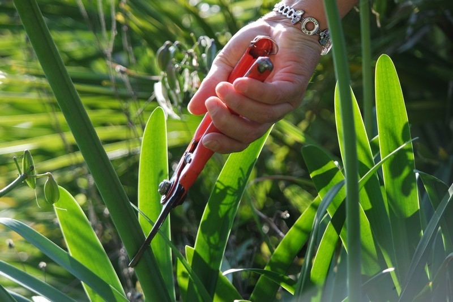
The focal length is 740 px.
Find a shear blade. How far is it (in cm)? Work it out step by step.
Pixel: (153, 232)
Edge pixels: (131, 267), (174, 200)
Size in pixels = √((174 − 131)² + (267 − 200)²) = 80 px
Actual size ≈ 5.8 cm
Depth = focal length × actual size ÷ size in pixels = 740 × 5.8 ÷ 80 = 53.6 cm
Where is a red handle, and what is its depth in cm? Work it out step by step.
Pixel: (202, 151)
Edge pixels: (179, 182), (263, 56)
Size in pixels = √((263 − 179)² + (182 − 56)²) = 151 px
Actual size ≈ 11.5 cm
Depth = focal length × actual size ÷ size in pixels = 740 × 11.5 ÷ 151 = 56.4 cm
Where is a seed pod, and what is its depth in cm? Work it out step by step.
Pixel: (29, 169)
Edge pixels: (25, 150), (32, 188)
Size in pixels = √((32 − 25)² + (188 − 150)²) = 39 px
Actual size ≈ 2.9 cm
Depth = focal length × actual size ÷ size in pixels = 740 × 2.9 ÷ 39 = 55.0 cm
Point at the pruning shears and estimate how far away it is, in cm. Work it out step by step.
Pixel: (197, 149)
Edge pixels: (129, 265), (268, 37)
Size in pixels = √((268 − 129)² + (265 − 37)²) = 267 px
Actual size ≈ 20.5 cm
Depth = focal length × actual size ÷ size in pixels = 740 × 20.5 ÷ 267 = 56.8 cm
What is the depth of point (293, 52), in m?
0.612
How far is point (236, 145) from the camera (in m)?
0.570
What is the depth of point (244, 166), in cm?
62.9
